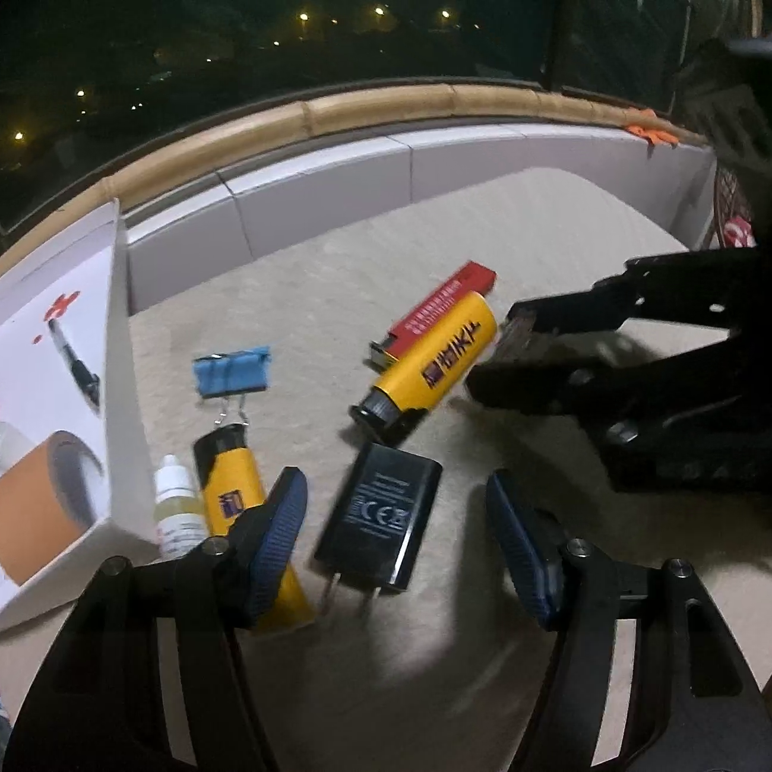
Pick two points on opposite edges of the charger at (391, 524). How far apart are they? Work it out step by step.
True span ≈ 2.9 cm
Edge pixels: (333, 506), (423, 534)
Span in the image = √((423 − 333)² + (534 − 506)²) = 94 px
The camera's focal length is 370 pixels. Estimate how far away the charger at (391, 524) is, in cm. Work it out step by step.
Distance from the camera = focal length × true span ÷ span in the image = 370 × 2.9 ÷ 94 = 11.4 cm
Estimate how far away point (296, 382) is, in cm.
15.3
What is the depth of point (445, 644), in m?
0.10
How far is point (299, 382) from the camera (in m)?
0.15
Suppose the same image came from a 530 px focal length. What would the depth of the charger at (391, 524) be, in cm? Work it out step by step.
Distance from the camera = focal length × true span ÷ span in the image = 530 × 2.9 ÷ 94 = 16.4 cm
